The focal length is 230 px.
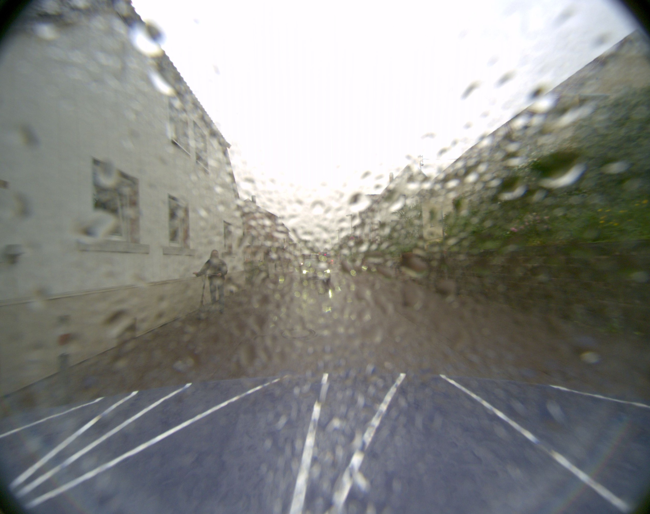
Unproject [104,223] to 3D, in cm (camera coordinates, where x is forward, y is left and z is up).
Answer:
(433, 421, 68)

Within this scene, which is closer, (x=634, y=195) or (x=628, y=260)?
(x=628, y=260)

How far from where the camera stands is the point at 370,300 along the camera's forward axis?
8.09 m

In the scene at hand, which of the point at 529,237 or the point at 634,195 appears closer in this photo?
the point at 634,195

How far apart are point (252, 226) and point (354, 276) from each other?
25806 millimetres

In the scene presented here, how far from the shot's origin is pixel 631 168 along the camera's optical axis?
13.5 feet

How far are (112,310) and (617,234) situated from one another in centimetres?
887

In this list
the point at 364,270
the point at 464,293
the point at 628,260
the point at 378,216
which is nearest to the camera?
the point at 628,260

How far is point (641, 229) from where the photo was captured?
391 cm

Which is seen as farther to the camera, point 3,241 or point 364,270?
point 364,270

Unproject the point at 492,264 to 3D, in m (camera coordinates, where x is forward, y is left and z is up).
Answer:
(6.18, -4.50, -0.14)

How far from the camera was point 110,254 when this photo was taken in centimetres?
381

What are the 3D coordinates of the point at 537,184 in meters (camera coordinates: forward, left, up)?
(6.13, -5.66, 2.01)

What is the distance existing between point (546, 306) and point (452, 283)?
10.6ft

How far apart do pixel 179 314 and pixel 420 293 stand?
7881 millimetres

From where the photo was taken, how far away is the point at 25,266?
107 inches

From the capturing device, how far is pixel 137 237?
14.7 ft

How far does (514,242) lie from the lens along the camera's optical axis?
6.80 meters

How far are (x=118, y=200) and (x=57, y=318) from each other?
2.38 m

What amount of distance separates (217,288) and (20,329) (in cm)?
361

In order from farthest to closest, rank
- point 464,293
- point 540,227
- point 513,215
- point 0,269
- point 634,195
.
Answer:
point 513,215, point 464,293, point 540,227, point 634,195, point 0,269

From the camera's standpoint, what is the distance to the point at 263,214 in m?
37.5

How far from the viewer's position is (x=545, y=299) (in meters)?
4.68
